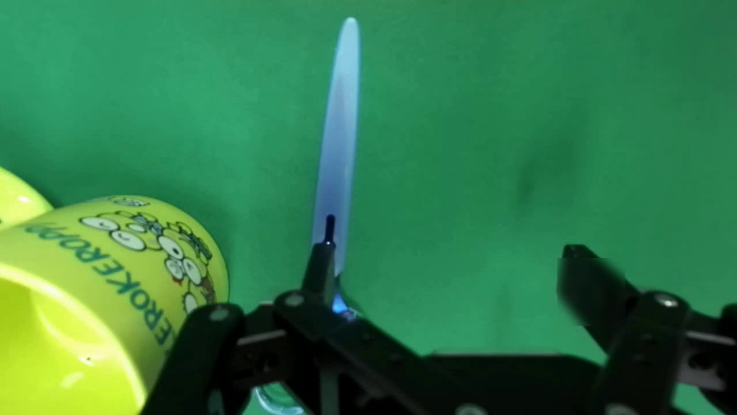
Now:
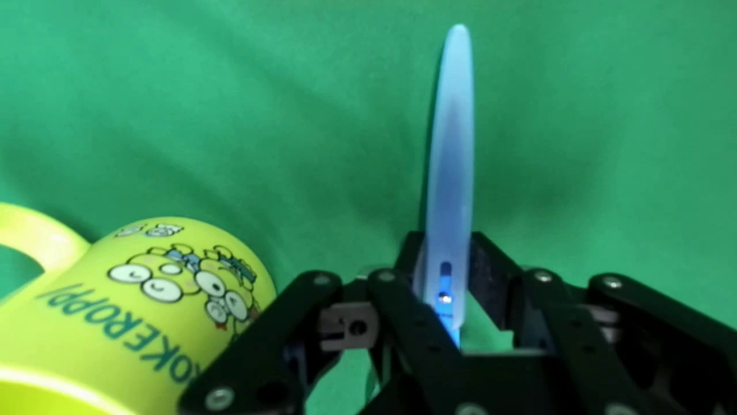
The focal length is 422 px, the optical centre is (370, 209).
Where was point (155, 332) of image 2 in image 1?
[120, 267]
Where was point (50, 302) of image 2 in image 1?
[27, 229]
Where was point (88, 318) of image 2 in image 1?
[62, 244]
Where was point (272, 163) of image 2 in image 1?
[239, 158]
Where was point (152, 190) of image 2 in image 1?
[123, 171]
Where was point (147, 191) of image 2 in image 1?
[118, 171]
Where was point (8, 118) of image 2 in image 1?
out of view
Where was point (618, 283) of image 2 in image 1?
on the gripper
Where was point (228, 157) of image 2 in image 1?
[200, 148]
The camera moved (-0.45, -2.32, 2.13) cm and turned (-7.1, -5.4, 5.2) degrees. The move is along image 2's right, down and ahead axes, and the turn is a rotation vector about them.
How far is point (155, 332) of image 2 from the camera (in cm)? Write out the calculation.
Match in image 1: (120, 267)
Lens distortion: small
Without the rotation = (120, 267) rotated by (7.1, 5.4, -5.2) degrees = (177, 232)
Disparity in y = 232 − 332 = -100 px
Pixels from centre = 232 − 209 = 23 px
Depth = (focal length × move down − pixels from centre × move ahead) ÷ disparity = (422 × (-2.32) − 23 × 2.13) ÷ (-100) = (-979.04 − 48.99) ÷ (-100) = -1028.03 ÷ (-100) = 10.3 cm
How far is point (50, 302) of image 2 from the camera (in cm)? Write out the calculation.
Match in image 1: (27, 229)
Lens distortion: small
Without the rotation = (27, 229) rotated by (7.1, 5.4, -5.2) degrees = (90, 204)
Disparity in y = 204 − 302 = -98 px
Pixels from centre = 204 − 209 = -5 px
Depth = (focal length × move down − pixels from centre × move ahead) ÷ disparity = (422 × (-2.32) − (-5) × 2.13) ÷ (-98) = (-979.04 − (-10.65)) ÷ (-98) = -968.39 ÷ (-98) = 9.9 cm
